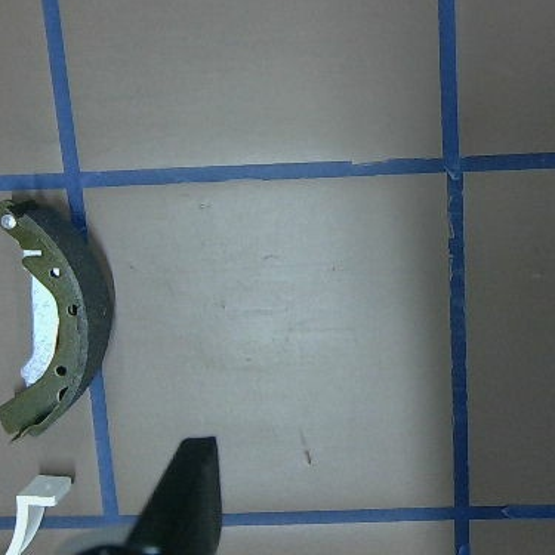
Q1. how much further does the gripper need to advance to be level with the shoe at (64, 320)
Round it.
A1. Approximately 10 in.

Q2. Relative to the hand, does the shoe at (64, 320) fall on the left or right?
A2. Going by the photo, left.

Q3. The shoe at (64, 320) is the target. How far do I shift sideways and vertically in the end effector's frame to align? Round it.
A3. Move the gripper 8 in to the left and 2 in down.

